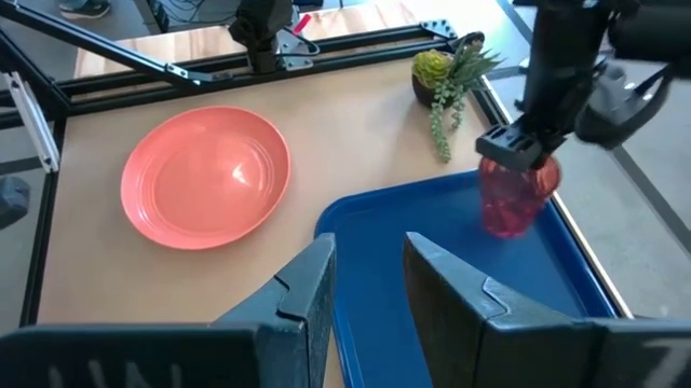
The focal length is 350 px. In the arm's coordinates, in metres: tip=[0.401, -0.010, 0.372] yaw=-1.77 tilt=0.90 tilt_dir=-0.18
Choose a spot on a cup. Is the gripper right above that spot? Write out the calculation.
Cup: at (516, 192)
Where the gripper would land: (361, 365)
Error right in the image ≈ 0.198 m
Error up in the image ≈ 0.187 m
Image right, in the arm's axes = (cos(yaw), sin(yaw)) = (cos(-1.77), sin(-1.77)) = (-0.198, -0.980)
Image up, in the arm's axes = (-sin(yaw), cos(yaw)) = (0.980, -0.198)
Move = error right · image right + error up · image up = 0.198 · (-0.198, -0.980) + 0.187 · (0.980, -0.198) = (0.144, -0.231) m
New position = tip + move = (0.401, -0.010) + (0.144, -0.231) = (0.545, -0.241) m
Length of the move = √(0.144² + (-0.231)²) = 0.272 m
Lined up (within 0.02 m)? 0.272 ≥ 0.02, so no
